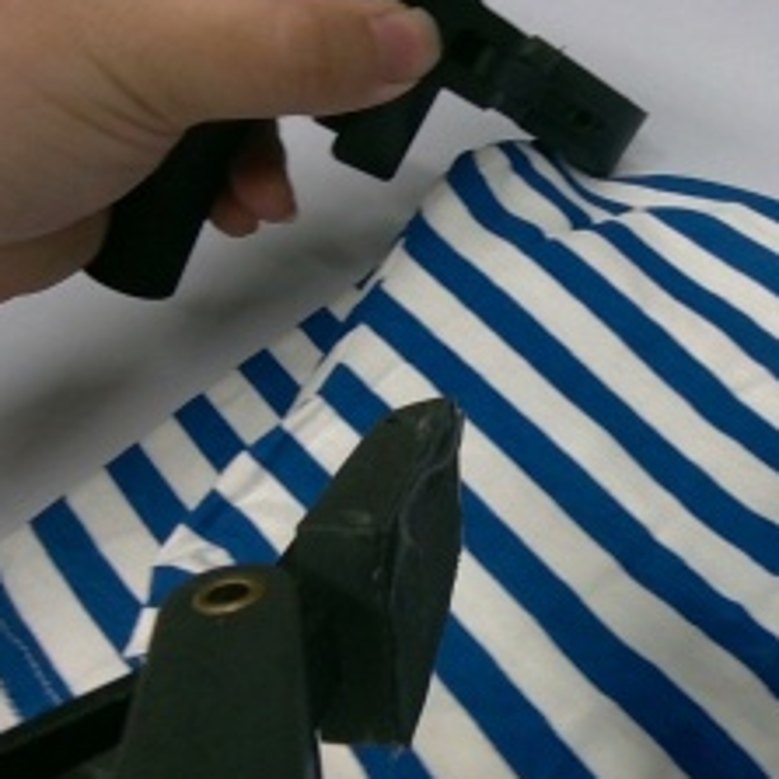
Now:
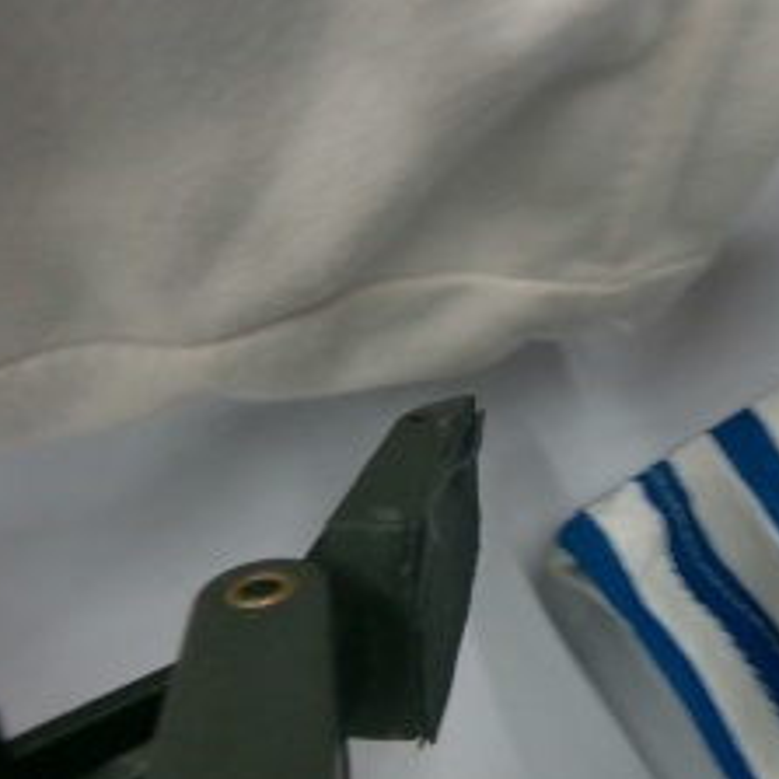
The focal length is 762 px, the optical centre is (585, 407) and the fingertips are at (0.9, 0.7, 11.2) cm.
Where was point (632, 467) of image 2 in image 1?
out of view
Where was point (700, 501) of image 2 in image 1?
[8, 575]
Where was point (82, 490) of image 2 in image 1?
out of view
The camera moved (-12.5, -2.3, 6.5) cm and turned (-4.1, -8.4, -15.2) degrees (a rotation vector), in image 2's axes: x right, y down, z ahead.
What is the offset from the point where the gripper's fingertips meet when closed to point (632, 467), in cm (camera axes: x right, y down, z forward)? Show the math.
Match in image 1: out of view, so can't triangulate
Depth by eye ≈ 12.7 cm
Right of the camera = (x - centre x) · depth / focal length = (632 - 585) · 12.7 / 762 = 0.8 cm
Down from the camera = (y - centre y) · depth / focal length = (467 - 407) · 12.7 / 762 = 1.0 cm
From the fingertips = (right, down, depth) - fingertips = (0.8, 1.0, 12.7) - (0.9, 0.7, 11.2) = (-0.1, 0.3, 1.5) cm
Would closing now pinch that exact spot? maybe
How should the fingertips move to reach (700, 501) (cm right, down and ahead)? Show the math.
Match in image 1: (8, 575)
Lens distortion: small
With the camera's turn undone = (8, 575) rotated by (4.1, 8.4, 15.2) degrees = (155, 379)
Shift in x = 155 - 700 = -545 px
Pixels from centre = 155 - 585 = -430 px
Depth = (focal length · move right - pixels from centre · move ahead) / shift = (762 · (-12.5) - (-430) · 6.5) / (-545) = (-9525 - (-2795)) / (-545) = -6730 / (-545) = 12.3 cm
Right of the camera = (x - centre x) · depth / focal length = (700 - 585) · 12.3 / 762 = 1.9 cm
Down from the camera = (y - centre y) · depth / focal length = (501 - 407) · 12.3 / 762 = 1.5 cm
From the fingertips = (right, down, depth) - fingertips = (1.9, 1.5, 12.3) - (0.9, 0.7, 11.2) = (1.0, 0.8, 1.1) cm
Would closing now pinch that exact spot? maybe
